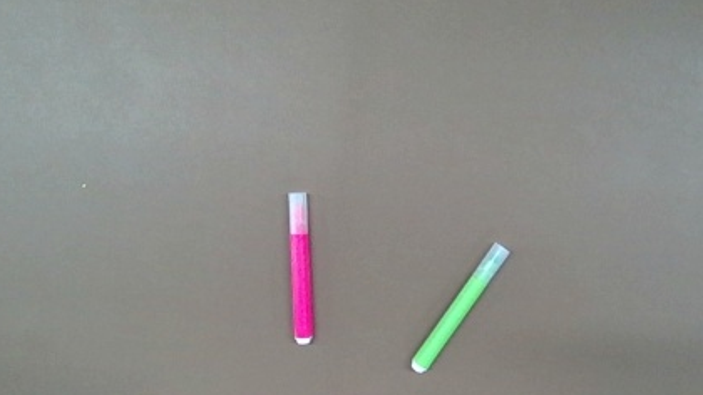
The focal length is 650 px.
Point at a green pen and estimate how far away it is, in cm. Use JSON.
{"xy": [457, 308], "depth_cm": 56.5}
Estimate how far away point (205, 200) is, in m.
0.566
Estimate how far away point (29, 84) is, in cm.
55.5
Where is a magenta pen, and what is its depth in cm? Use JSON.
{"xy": [300, 270], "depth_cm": 56.6}
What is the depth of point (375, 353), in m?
0.583
